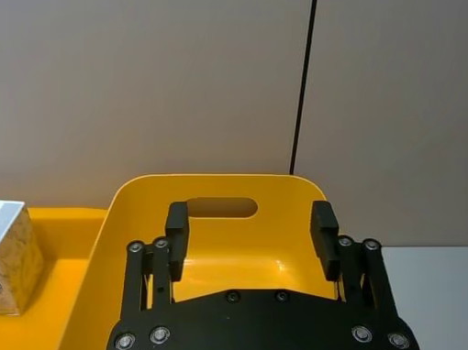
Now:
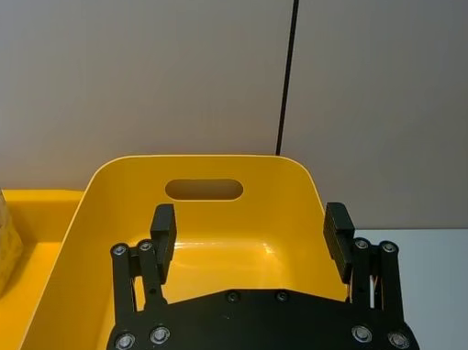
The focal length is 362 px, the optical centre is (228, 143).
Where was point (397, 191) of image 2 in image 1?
[406, 209]
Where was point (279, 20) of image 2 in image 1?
[294, 49]
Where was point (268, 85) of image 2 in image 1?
[283, 109]
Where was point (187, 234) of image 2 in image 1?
[203, 250]
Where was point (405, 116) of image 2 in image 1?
[413, 137]
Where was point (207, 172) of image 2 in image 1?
[224, 191]
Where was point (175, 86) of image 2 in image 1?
[195, 109]
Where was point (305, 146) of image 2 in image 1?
[317, 165]
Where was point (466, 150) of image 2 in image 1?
out of view
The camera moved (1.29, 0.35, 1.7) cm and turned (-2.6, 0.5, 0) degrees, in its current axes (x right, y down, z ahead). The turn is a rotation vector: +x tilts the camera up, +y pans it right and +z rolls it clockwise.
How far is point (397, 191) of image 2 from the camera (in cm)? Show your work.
Match in image 1: (406, 209)
Lens distortion: small
With the camera's turn undone = (406, 209) rotated by (2.6, -0.5, 0) degrees = (401, 192)
Disparity in x = 401 - 397 = 4 px, too small to triangulate
Depth ≈ 40.0 cm
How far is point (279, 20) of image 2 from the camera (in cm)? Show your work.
Match in image 1: (294, 49)
Lens distortion: small
With the camera's turn undone = (294, 49) rotated by (2.6, -0.5, 0) degrees = (292, 31)
Disparity in x = 292 - 279 = 13 px
Pixels from centre = 292 - 228 = 64 px
Depth = (focal length · move right - pixels from centre · move ahead) / disparity = (362 · 1.29 - 64 · 1.7) / 13 = (466.98 - 108.8) / 13 = 358.18 / 13 = 27.6 cm
